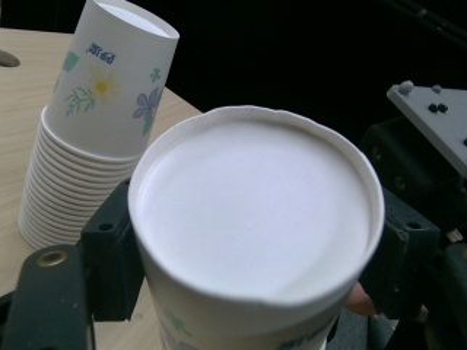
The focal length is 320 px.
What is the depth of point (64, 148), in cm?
19.0
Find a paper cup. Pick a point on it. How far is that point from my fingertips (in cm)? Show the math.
Where the fingertips would meet: pixel (241, 196), depth ≈ 11.4 cm
Paper cup: pixel (105, 96), depth ≈ 17.7 cm
Ahead = object depth − fingertip depth = 17.7 − 11.4 = 6.3 cm
Right of the fingertips ≈ -7.1 cm
Down from the fingertips ≈ -5.1 cm
Straight-line distance = √(ahead² + right² + down²) = √(6.3² + (-7.1)² + (-5.1)²) = 10.8 cm
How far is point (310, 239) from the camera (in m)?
0.067
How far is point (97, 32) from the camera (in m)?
0.165
